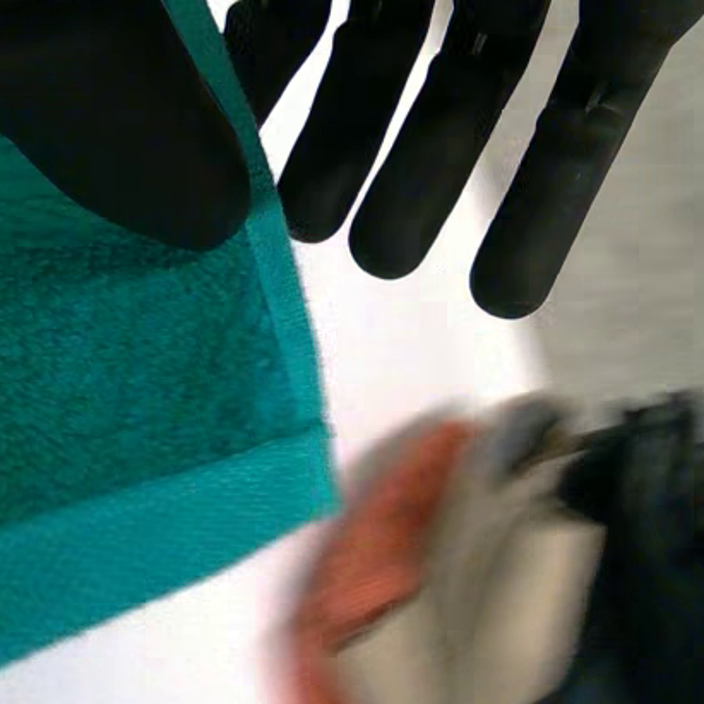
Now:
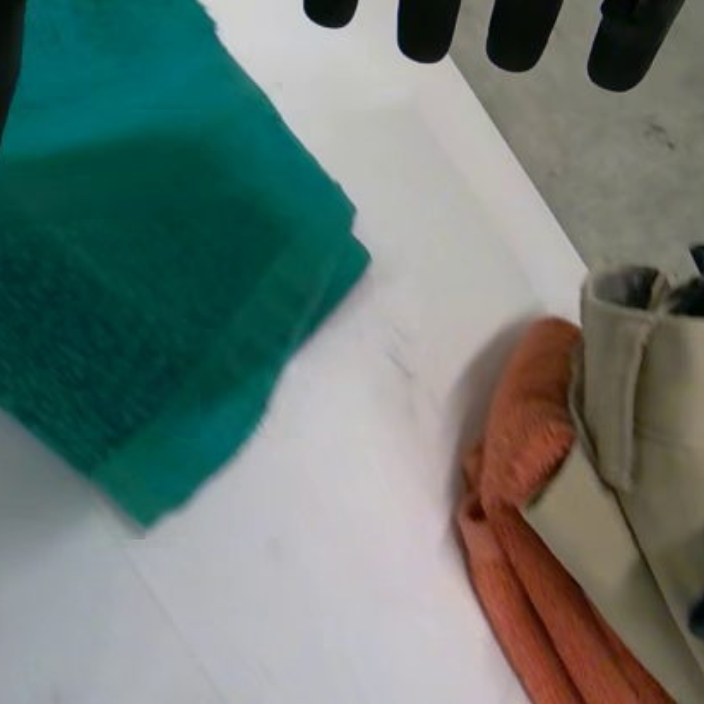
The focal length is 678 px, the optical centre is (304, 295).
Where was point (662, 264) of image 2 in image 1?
[597, 375]
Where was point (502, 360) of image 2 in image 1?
[398, 452]
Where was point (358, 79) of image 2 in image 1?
hidden
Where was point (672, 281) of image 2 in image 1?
[578, 425]
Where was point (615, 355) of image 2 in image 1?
[467, 528]
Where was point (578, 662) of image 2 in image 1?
out of view
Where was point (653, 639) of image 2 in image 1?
out of view
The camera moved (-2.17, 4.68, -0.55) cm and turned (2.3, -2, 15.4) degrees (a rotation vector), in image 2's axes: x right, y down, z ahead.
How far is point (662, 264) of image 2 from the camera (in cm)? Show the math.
Same point in image 1: (597, 375)
Lens distortion: small
Corrected for the turn = (597, 375) rotated by (-2.3, 2, -15.4) degrees = (641, 318)
Parallax in y = 318 - 264 = 54 px
Pixels from centre = 318 - 295 = 23 px
Depth = (focal length * move down - pixels from centre * move ahead) / parallax = (678 * 4.68 - 23 * (-0.55)) / 54 = (3173.04 - (-12.65)) / 54 = 3185.69 / 54 = 59.0 cm
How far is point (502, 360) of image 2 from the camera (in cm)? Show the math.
Same point in image 1: (398, 452)
Lens distortion: small
Corrected for the turn = (398, 452) rotated by (-2.3, 2, -15.4) degrees = (466, 447)
Parallax in y = 447 - 360 = 87 px
Pixels from centre = 447 - 295 = 152 px
Depth = (focal length * move down - pixels from centre * move ahead) / parallax = (678 * 4.68 - 152 * (-0.55)) / 87 = (3173.04 - (-83.6)) / 87 = 3256.64 / 87 = 37.4 cm
